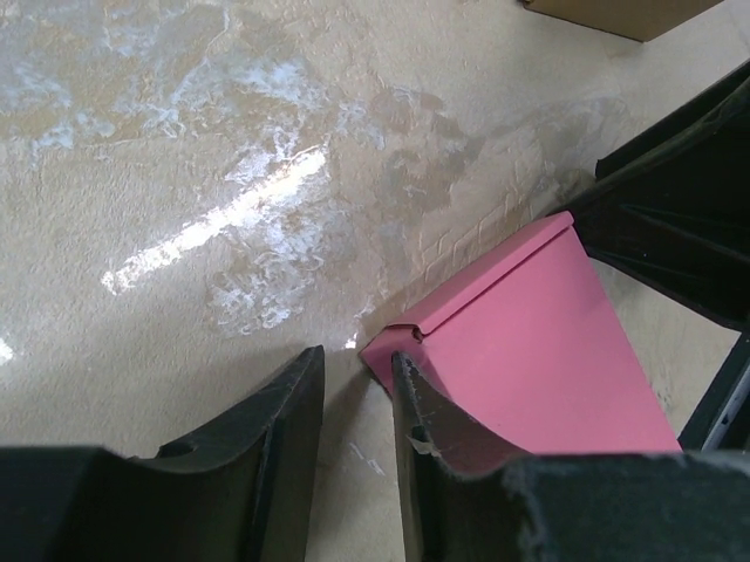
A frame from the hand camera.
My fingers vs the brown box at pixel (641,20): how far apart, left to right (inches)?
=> right 5.6 inches
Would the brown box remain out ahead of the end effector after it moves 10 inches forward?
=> no
